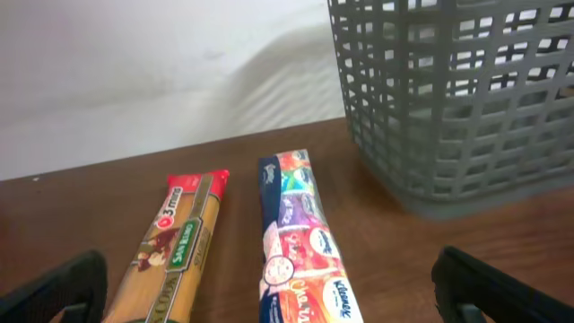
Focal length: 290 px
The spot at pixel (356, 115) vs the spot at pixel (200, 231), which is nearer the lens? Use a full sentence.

For the spot at pixel (356, 115) versus the spot at pixel (200, 231), closer to the camera is the spot at pixel (200, 231).

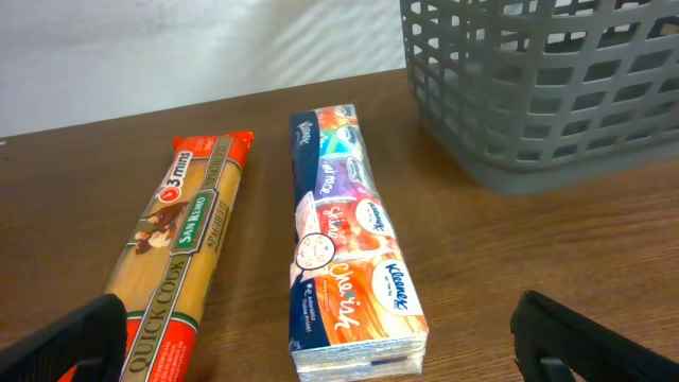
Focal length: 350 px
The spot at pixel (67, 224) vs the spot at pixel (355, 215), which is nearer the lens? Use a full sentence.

For the spot at pixel (67, 224) versus the spot at pixel (355, 215), closer to the camera is the spot at pixel (355, 215).

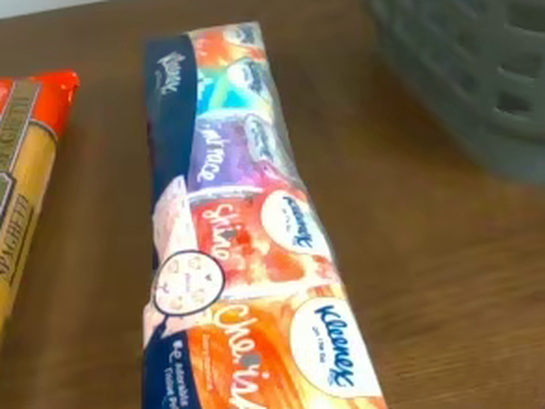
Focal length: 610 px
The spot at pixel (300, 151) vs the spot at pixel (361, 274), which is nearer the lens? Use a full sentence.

For the spot at pixel (300, 151) versus the spot at pixel (361, 274), closer to the camera is the spot at pixel (361, 274).

